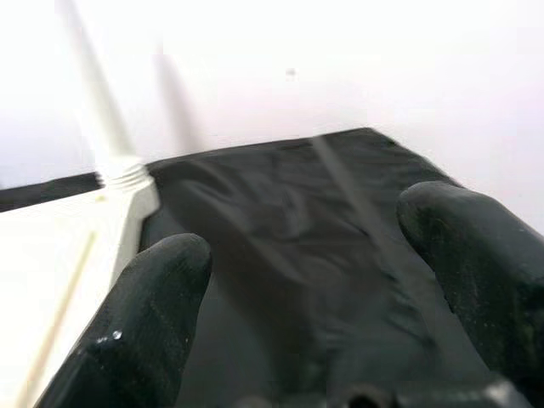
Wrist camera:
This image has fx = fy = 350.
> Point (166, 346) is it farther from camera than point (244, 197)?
no
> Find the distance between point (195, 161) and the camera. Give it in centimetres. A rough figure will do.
51 centimeters
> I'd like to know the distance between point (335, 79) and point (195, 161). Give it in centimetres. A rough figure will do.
24 centimeters
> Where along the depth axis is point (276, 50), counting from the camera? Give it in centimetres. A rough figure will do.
50 centimeters
